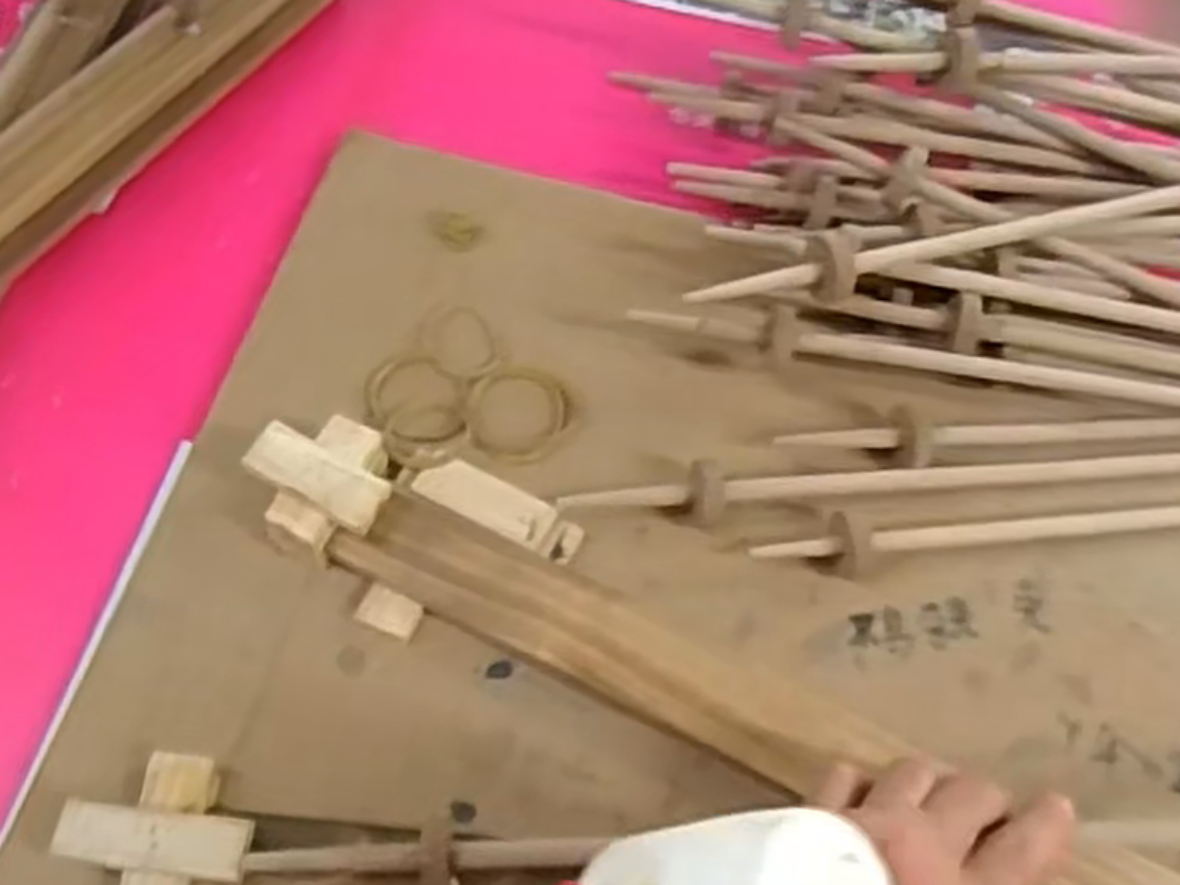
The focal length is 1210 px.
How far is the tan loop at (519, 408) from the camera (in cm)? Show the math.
Edges: (465, 413), (575, 413)
Real size ≈ 5.9 cm
Apparent size = 575 - 465 = 110 px
Distance from the camera = focal length · real size / apparent size = 1210 · 5.9 / 110 = 64.9 cm
